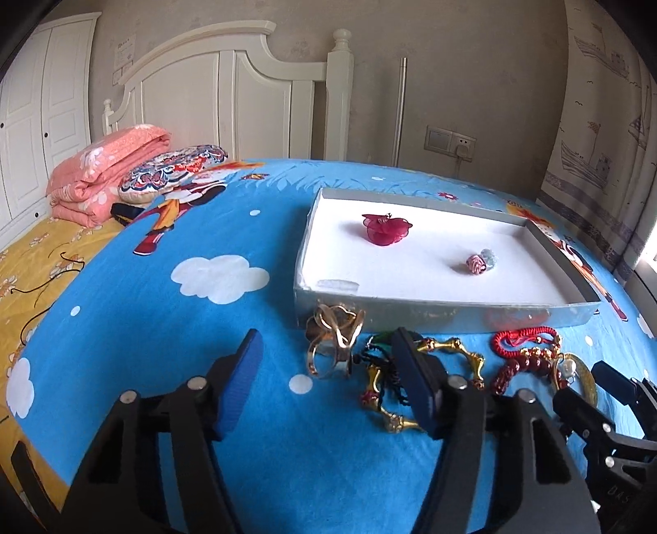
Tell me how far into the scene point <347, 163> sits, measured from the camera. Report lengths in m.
Approx. 0.483 m
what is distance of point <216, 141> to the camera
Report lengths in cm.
Approx. 88.0 cm
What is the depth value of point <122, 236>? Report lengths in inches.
Approx. 9.5 in
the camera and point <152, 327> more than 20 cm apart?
No
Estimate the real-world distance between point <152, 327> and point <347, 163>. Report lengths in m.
Approx. 0.456 m
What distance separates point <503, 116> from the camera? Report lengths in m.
Approx. 0.583 m
